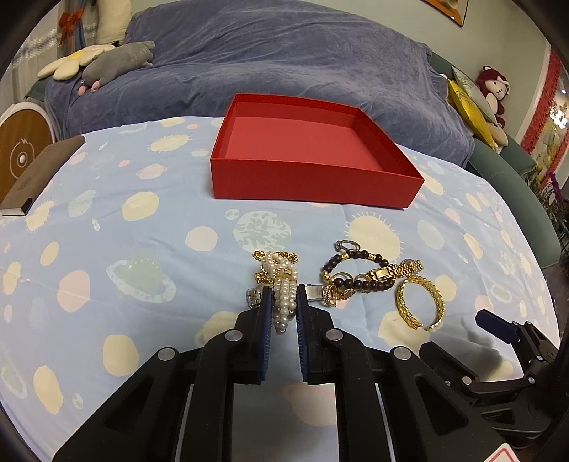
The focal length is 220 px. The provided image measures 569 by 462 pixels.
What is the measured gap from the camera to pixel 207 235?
0.188 meters

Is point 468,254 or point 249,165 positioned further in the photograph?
point 468,254

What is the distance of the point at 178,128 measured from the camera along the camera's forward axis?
0.313 m

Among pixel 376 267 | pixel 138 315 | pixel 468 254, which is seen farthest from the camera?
pixel 468 254

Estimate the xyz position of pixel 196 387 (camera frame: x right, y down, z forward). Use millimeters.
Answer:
(-25, 41, 47)

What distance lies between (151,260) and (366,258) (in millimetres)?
196

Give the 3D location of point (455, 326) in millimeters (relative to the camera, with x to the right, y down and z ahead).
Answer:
(174, 90, 163)

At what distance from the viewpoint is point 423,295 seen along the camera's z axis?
0.184 meters

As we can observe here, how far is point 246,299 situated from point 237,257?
0.128 feet

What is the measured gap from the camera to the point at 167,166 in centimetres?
24.3

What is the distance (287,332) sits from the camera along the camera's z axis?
14.8 centimetres

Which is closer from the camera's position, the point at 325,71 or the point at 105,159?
the point at 105,159

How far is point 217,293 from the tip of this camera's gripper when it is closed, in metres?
0.059

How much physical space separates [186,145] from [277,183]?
6.80 inches

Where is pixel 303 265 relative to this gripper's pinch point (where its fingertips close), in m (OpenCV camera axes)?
(0.016, -0.012, 0.056)

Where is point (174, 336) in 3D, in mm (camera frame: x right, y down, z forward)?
(-79, 69, 130)

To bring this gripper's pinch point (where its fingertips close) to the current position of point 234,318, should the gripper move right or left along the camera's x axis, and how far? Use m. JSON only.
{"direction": "left", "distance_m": 0.037}

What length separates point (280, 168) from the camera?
0.199m

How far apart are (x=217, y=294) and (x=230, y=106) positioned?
26.7 centimetres

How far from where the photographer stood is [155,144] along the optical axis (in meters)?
0.273

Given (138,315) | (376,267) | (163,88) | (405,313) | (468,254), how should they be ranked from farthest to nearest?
(163,88) → (468,254) → (376,267) → (405,313) → (138,315)

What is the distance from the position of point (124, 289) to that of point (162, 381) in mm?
134

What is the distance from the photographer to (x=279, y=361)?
133 mm

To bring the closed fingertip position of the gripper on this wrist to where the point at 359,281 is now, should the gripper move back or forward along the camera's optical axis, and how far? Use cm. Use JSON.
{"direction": "forward", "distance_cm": 3.8}

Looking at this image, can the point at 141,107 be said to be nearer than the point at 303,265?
No

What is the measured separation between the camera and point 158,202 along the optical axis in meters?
0.203

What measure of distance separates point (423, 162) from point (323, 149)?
0.251 m
